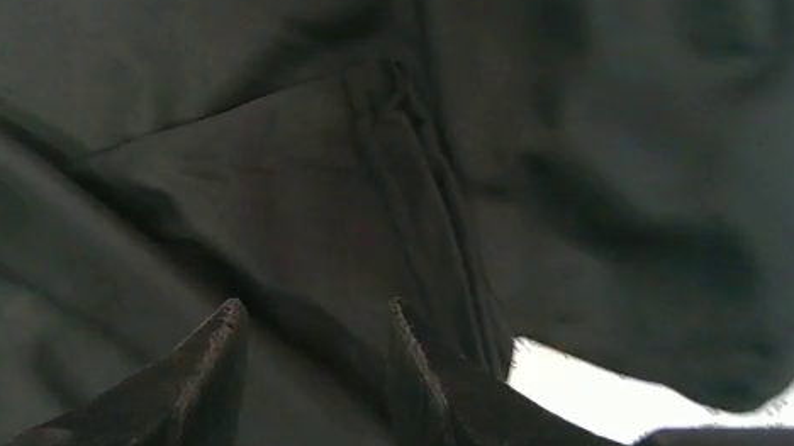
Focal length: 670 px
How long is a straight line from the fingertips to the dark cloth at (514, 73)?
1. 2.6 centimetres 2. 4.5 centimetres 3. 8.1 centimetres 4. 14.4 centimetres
3.
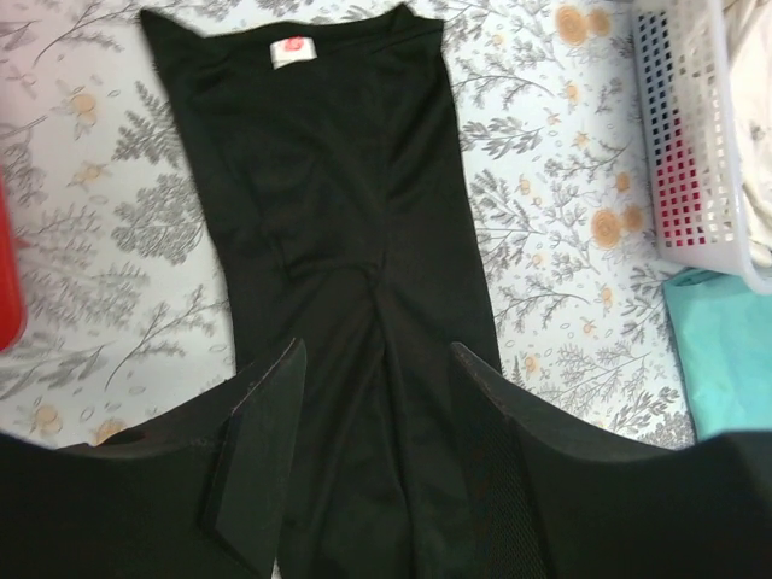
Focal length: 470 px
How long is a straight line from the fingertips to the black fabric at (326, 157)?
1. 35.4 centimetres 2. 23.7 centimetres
2.
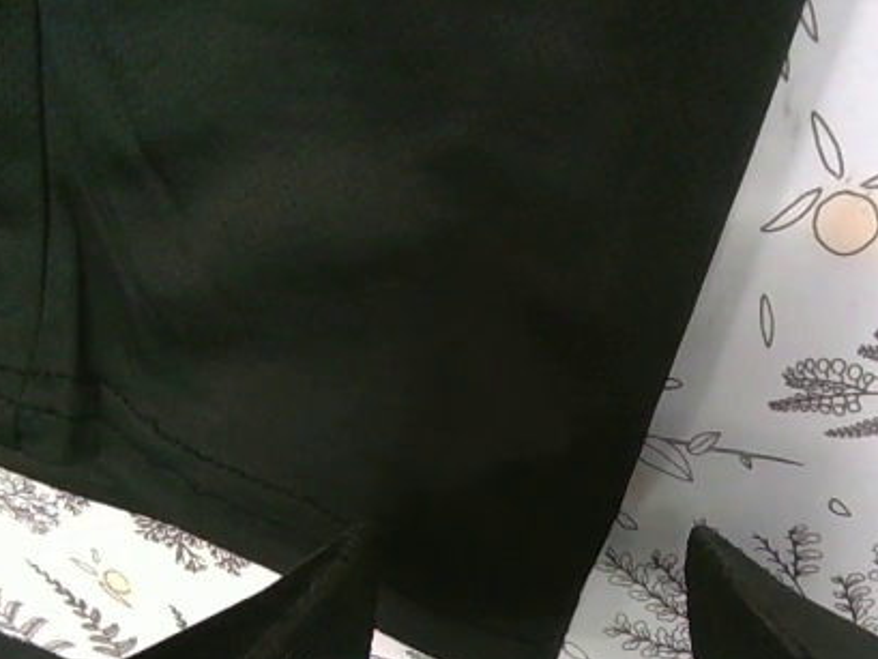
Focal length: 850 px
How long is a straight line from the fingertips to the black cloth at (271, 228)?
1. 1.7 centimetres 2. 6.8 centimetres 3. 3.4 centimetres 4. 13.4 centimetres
2.
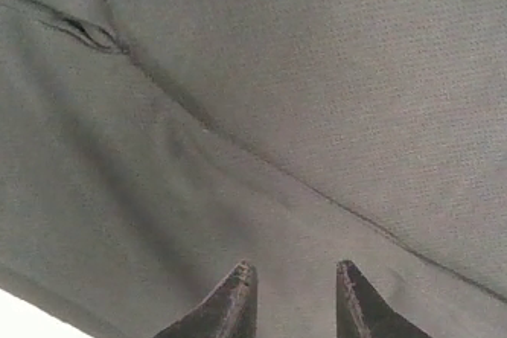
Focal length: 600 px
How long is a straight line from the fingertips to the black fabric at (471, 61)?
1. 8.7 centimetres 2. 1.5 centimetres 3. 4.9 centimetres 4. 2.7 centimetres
1.
